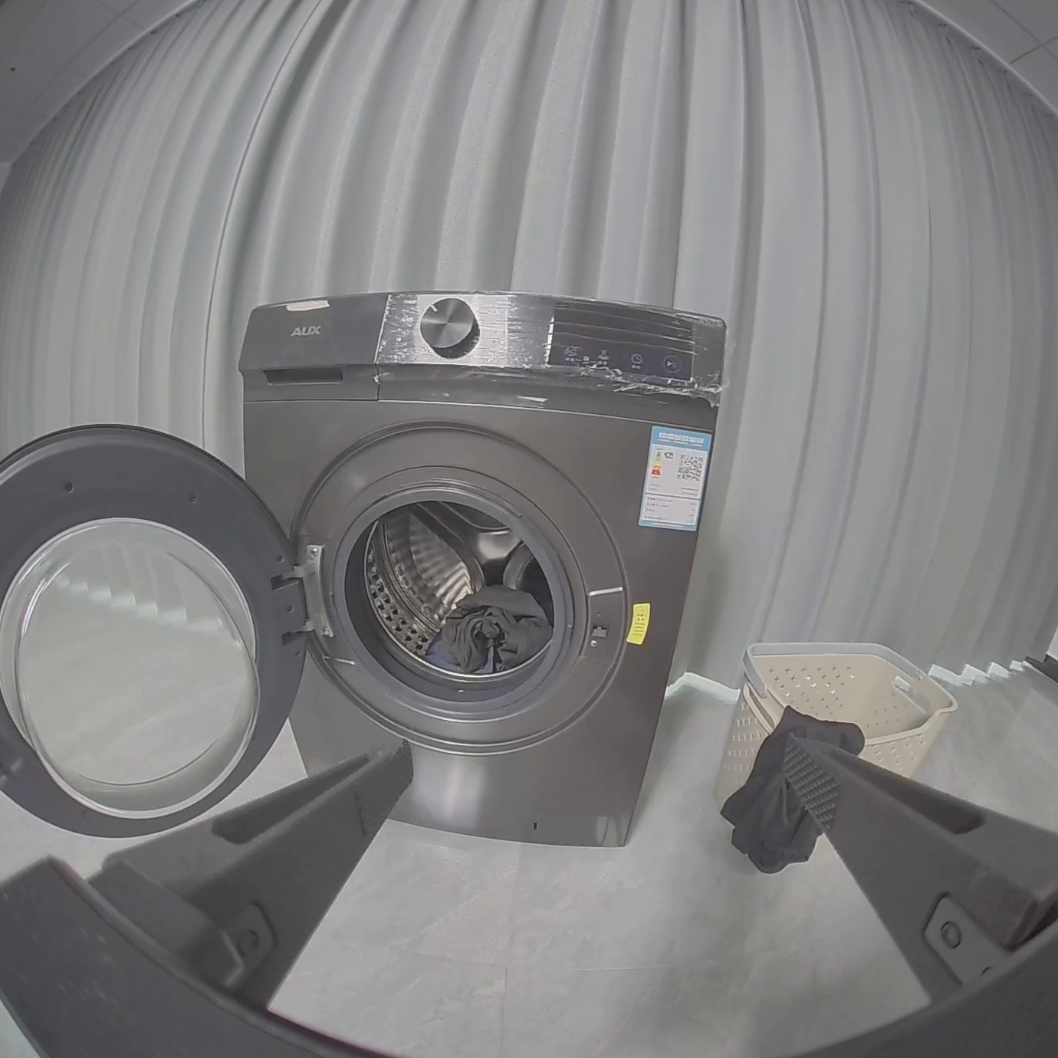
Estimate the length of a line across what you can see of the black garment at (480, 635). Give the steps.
Physical size ≈ 17.2 cm
Edges: (445, 652), (540, 607)
Size in pixels = √((540 - 445)² + (652 - 607)²) = 105 px
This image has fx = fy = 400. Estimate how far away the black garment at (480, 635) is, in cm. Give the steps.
Distance from the camera = focal length × physical size / size in pixels = 400 × 17.2 / 105 = 65.5 cm
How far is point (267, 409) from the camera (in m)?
0.406
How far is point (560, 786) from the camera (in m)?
0.563
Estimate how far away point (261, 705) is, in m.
0.402
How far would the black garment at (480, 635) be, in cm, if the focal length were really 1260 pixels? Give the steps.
Distance from the camera = focal length × physical size / size in pixels = 1260 × 17.2 / 105 = 206.4 cm
